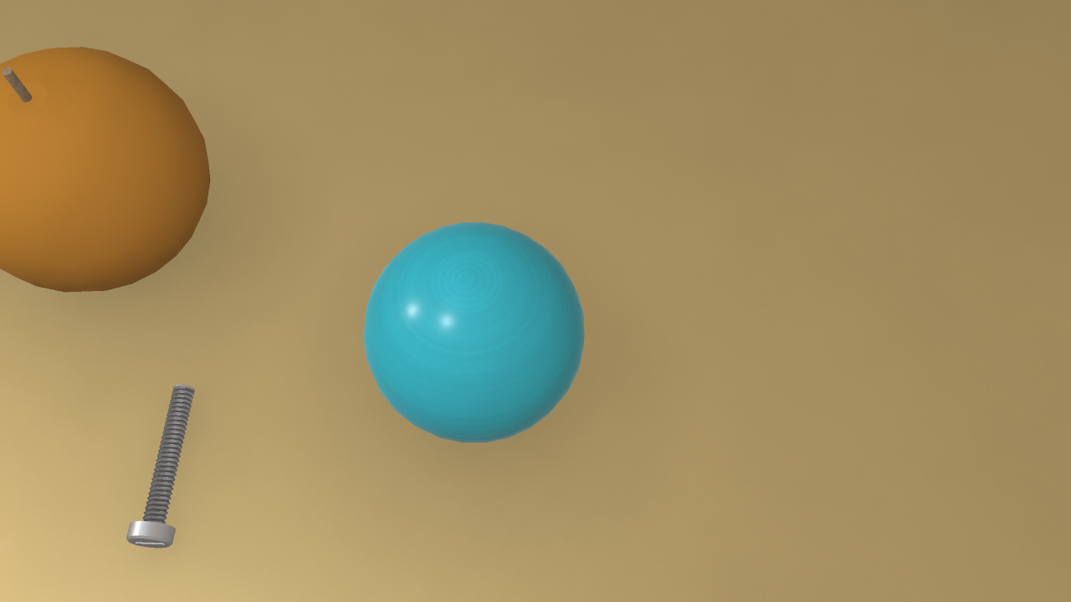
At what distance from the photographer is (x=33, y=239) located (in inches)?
9.53

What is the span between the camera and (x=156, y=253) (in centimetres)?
26.2

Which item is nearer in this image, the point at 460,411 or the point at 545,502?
the point at 460,411

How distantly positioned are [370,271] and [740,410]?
116 mm

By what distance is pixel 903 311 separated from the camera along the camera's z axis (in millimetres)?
280

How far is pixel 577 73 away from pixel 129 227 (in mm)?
153

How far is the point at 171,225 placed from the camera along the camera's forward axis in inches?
10.24

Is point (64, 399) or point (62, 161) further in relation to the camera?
point (64, 399)

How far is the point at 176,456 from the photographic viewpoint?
0.840 feet

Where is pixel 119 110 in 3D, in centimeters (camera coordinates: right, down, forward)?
(-10.7, -4.9, 24.6)

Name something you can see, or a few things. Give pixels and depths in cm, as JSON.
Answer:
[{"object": "bolt", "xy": [164, 475], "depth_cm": 25.2}]

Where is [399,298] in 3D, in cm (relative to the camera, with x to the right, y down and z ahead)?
(-3.2, 0.0, 22.6)

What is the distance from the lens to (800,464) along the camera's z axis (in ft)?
0.849

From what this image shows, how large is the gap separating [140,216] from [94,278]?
2.3 cm

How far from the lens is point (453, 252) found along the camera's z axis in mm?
227

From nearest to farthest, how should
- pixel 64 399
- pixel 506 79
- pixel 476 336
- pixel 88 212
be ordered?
pixel 476 336, pixel 88 212, pixel 64 399, pixel 506 79

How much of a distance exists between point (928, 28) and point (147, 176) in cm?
25.8

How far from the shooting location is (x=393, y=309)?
0.226 m
